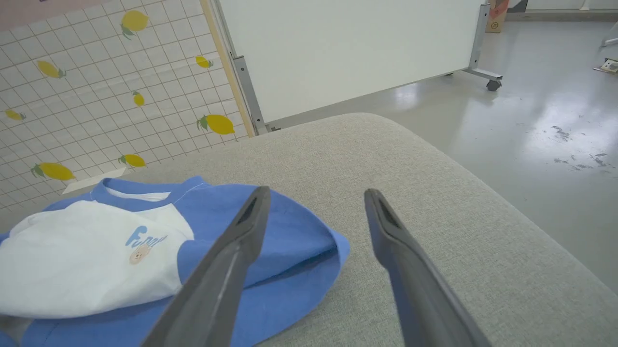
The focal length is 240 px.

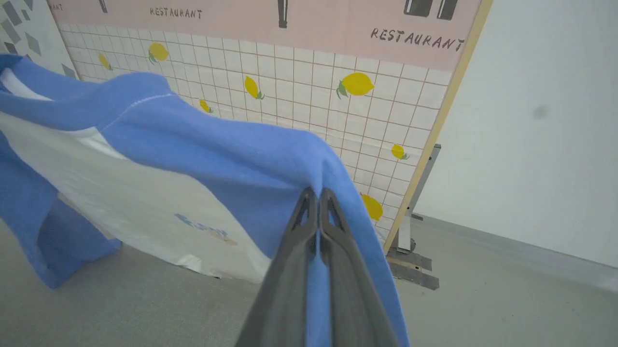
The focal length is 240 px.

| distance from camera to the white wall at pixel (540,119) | 59.8 centimetres |
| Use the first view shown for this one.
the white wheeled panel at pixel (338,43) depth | 99.5 centimetres |
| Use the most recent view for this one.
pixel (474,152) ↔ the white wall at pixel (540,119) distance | 17.2 centimetres |
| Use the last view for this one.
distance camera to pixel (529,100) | 58.4 centimetres |
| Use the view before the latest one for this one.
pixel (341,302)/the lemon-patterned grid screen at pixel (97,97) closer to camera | pixel (341,302) |
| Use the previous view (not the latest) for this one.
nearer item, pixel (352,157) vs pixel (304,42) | pixel (352,157) |
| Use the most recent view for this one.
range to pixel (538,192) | 70.0 centimetres |
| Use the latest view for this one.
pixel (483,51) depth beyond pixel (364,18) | 8.5 centimetres |
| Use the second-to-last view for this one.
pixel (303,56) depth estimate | 98.9 centimetres |
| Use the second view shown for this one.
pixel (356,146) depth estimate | 63.7 centimetres |
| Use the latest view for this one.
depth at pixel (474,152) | 70.6 centimetres |
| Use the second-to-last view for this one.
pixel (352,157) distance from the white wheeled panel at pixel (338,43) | 85.3 centimetres |
